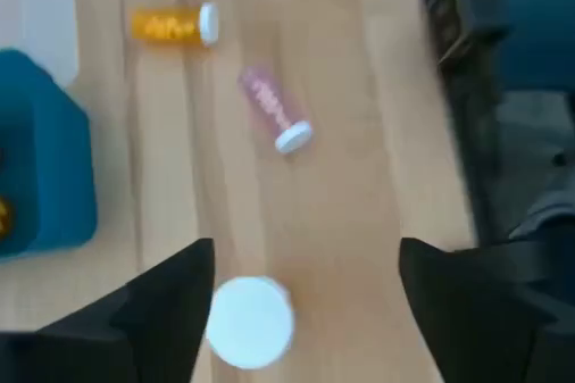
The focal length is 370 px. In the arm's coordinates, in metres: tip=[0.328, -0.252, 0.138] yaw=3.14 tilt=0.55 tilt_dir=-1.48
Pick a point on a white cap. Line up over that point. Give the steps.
White cap: pixel (248, 323)
Going straight down, the gripper lands at: (304, 261)
Gap right in the picture ≈ -0.029 m
Gap up in the picture ≈ -0.031 m
Picture right, in the arm's axes = (cos(yaw), sin(yaw)) = (cos(3.14), sin(3.14)) = (-1.000, 0.002)
Picture up, in the arm's axes = (-sin(yaw), cos(yaw)) = (-0.002, -1.000)
Move = gap right · picture right + gap up · picture up = -0.029 · (-1.000, 0.002) + (-0.031) · (-0.002, -1.000) = (0.029, 0.031) m
New position = tip + move = (0.328, -0.252) + (0.029, 0.031) = (0.357, -0.221) m
Distance to move = √(0.029² + 0.031²) = 0.042 m
Lined up before moving (within 0.02 m)? 0.042 ≥ 0.02, so no
